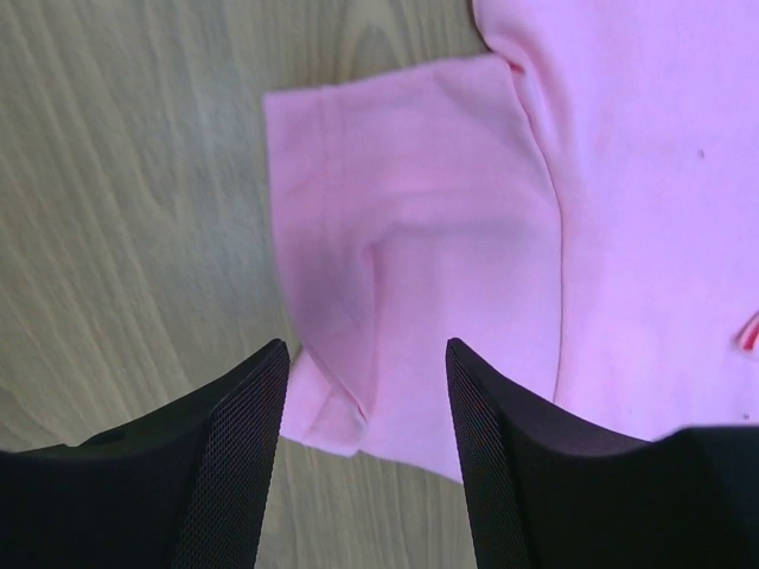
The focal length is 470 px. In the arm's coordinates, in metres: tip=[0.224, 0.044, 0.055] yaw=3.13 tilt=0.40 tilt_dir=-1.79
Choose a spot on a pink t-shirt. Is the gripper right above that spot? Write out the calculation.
Pink t-shirt: pixel (541, 200)
Going straight down, the gripper lands at: (360, 294)
Gap right in the image ≈ 0.066 m
Gap up in the image ≈ 0.035 m
Image right, in the arm's axes = (cos(yaw), sin(yaw)) = (cos(3.13), sin(3.13)) = (-1.000, 0.012)
Image up, in the arm's axes = (-sin(yaw), cos(yaw)) = (-0.012, -1.000)
Move = gap right × image right + gap up × image up = 0.066 × (-1.000, 0.012) + 0.035 × (-0.012, -1.000) = (-0.066, -0.034) m
Goal = tip + move = (0.224, 0.044) + (-0.066, -0.034) = (0.158, 0.010) m
Distance to move = √((-0.066)² + (-0.034)²) = 0.074 m
Lined up (within 0.02 m)? 0.074 ≥ 0.02, so no
